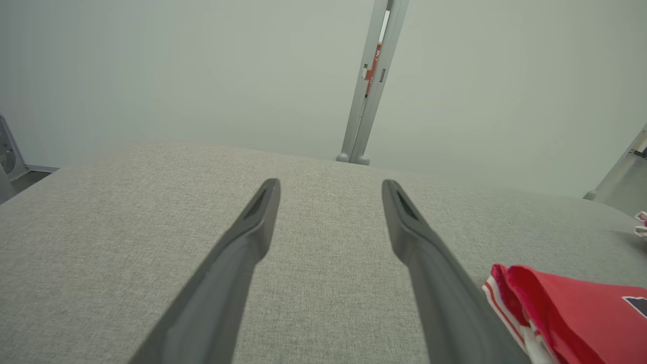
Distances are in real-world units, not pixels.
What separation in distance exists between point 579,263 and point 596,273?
20mm

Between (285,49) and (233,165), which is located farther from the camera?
(285,49)

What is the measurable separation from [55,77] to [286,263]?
2.788 ft

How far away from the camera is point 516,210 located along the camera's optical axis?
1.275ft

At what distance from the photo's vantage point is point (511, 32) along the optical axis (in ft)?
2.021

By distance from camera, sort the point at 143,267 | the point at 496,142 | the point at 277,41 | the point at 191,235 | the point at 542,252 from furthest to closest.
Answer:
the point at 496,142
the point at 277,41
the point at 542,252
the point at 191,235
the point at 143,267

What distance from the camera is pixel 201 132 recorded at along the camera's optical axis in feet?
2.329

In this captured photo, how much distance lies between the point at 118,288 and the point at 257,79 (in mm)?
572

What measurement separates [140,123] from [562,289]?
911mm

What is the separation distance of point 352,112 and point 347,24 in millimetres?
222

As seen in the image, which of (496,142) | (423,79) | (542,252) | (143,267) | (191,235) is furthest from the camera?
(496,142)

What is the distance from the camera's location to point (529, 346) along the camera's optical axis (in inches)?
7.44

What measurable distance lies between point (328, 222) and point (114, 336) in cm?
20.0

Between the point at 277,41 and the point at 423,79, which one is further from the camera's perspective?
the point at 423,79

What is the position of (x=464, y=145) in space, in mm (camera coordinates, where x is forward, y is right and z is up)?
(774, 442, 86)

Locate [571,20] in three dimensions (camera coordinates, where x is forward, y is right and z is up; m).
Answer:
(0.603, 0.646, 0.399)

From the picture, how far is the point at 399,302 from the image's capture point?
212 mm

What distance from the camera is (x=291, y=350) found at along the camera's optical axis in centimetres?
16.9

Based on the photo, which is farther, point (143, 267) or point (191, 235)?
point (191, 235)

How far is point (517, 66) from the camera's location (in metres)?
0.660

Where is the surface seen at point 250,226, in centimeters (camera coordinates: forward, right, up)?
(7.6, -2.3, -1.7)

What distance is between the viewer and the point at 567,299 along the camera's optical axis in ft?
0.643

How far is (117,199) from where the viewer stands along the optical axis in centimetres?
26.5
